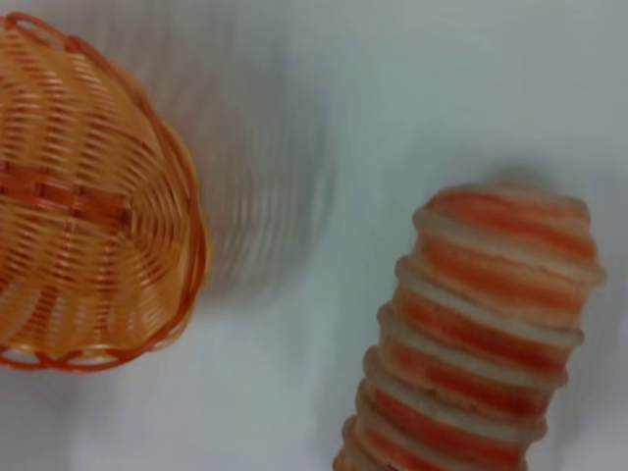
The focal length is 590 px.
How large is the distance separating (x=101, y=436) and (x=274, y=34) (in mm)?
199

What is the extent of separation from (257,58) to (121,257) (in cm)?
10.3

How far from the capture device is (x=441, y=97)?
0.731ft

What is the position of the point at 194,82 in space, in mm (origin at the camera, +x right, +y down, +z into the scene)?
(-54, -66, 255)

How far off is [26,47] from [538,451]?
25.2 centimetres

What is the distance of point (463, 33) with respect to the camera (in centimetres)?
21.9

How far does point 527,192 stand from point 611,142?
44mm

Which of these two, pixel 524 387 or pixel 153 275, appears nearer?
pixel 524 387

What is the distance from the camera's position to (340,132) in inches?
9.30

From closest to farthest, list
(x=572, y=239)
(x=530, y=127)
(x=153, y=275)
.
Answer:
1. (x=572, y=239)
2. (x=530, y=127)
3. (x=153, y=275)

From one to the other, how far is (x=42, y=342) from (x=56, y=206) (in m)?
0.062

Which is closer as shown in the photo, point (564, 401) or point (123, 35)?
point (564, 401)

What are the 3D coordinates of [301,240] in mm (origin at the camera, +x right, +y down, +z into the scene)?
(-8, 2, 245)

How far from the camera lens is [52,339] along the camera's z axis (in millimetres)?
247

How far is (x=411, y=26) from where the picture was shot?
22.5 centimetres

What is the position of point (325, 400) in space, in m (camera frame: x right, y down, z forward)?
(0.002, 0.068, 0.246)

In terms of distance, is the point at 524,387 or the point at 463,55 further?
the point at 463,55

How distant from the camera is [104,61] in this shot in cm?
22.0

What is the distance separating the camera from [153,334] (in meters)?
0.224

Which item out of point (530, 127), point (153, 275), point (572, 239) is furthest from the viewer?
point (153, 275)

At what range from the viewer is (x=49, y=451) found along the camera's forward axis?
292 millimetres

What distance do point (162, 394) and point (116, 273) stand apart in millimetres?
59

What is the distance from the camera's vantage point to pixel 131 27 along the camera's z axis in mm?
263
